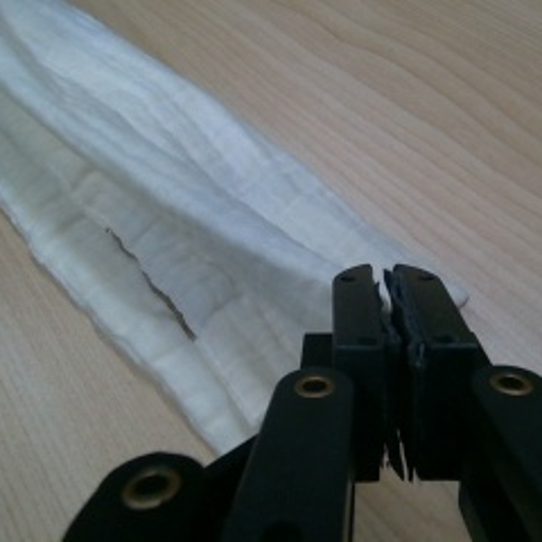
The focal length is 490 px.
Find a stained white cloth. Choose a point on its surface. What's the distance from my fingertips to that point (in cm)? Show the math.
Where the fingertips would meet: at (379, 299), depth ≈ 11.2 cm
Stained white cloth: at (177, 220), depth ≈ 16.9 cm
Ahead = object depth - fingertip depth = 16.9 - 11.2 = 5.7 cm
Right of the fingertips ≈ -6.5 cm
Down from the fingertips ≈ -2.4 cm
Total distance = √(ahead² + right² + down²) = √(5.7² + (-6.5)² + (-2.4)²) = 9.0 cm
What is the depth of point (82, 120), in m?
0.191
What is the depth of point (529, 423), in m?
0.060
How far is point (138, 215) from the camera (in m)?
0.176
